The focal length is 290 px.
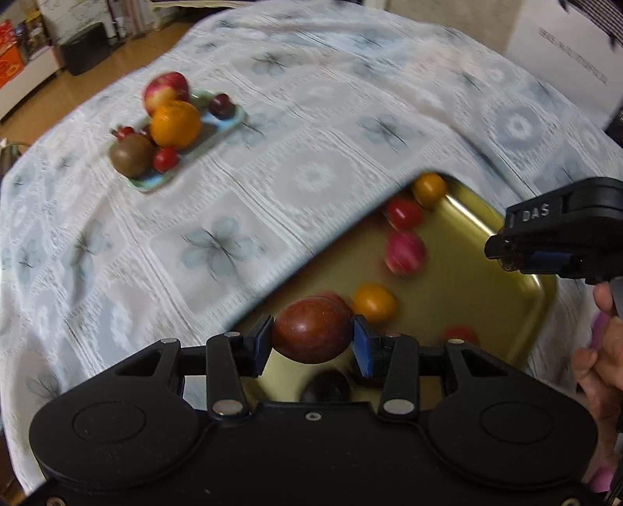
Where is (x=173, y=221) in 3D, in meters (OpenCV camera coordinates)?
(-0.155, -0.036, 0.293)

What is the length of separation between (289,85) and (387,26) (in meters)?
0.29

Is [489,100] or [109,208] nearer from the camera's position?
[109,208]

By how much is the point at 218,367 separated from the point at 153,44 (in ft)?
7.49

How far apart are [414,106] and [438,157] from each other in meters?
0.12

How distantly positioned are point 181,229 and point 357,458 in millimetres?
289

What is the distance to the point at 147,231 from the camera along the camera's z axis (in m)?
0.28

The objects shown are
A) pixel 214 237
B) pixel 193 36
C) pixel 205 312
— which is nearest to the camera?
pixel 205 312

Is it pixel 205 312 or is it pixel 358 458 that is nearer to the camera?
pixel 358 458

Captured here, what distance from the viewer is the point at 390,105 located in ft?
1.30

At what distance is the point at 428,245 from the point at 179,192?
287 millimetres

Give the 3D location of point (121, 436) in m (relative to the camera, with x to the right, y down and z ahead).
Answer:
(-0.041, 0.039, 0.042)

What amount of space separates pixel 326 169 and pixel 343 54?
281mm

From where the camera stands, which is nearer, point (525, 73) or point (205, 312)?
point (205, 312)

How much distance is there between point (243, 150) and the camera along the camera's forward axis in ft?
1.12

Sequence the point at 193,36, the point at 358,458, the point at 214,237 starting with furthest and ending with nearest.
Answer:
the point at 193,36 > the point at 214,237 > the point at 358,458

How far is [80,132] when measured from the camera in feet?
1.27

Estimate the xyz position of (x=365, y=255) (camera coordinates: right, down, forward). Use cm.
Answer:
(4.9, 0.2, 27.7)

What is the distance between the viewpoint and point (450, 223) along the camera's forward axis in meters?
0.30

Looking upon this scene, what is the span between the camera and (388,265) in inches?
10.08

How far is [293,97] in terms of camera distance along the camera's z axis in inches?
15.51

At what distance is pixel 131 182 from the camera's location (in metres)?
0.31

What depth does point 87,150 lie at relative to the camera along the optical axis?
1.156ft
